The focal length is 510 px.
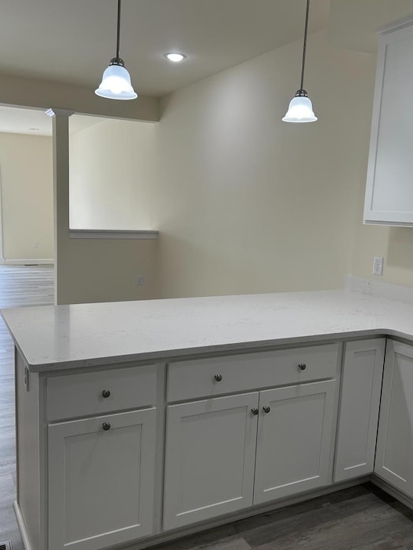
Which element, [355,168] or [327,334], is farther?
[355,168]

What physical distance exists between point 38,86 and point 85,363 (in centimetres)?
454

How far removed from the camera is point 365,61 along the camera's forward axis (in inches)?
121

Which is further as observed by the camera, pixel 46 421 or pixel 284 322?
pixel 284 322

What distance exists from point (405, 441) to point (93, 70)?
428cm

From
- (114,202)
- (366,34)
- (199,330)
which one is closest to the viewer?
(199,330)

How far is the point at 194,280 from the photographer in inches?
208

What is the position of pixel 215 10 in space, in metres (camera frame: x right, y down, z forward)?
(0.06, -1.69, 3.26)

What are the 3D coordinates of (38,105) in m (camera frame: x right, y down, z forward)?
(-1.77, -1.78, 5.34)

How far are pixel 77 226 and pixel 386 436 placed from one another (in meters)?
8.10

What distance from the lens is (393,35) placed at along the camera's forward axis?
98.8 inches

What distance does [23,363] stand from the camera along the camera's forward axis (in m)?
1.85

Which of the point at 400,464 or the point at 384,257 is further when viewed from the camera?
the point at 384,257

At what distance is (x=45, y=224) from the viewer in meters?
11.0

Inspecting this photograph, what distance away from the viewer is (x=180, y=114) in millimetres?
5449

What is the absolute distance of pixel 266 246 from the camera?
4088 mm

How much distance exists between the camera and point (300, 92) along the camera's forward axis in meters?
2.37

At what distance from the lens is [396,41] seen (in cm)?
250

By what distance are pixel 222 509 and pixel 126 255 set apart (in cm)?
439

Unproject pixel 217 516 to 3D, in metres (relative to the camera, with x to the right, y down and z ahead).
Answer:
(0.04, 0.98, 2.03)

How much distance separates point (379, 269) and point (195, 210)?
8.33ft

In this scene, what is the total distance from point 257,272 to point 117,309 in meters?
2.03

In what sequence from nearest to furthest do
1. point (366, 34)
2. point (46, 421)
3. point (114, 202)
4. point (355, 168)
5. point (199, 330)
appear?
point (46, 421) → point (199, 330) → point (366, 34) → point (355, 168) → point (114, 202)
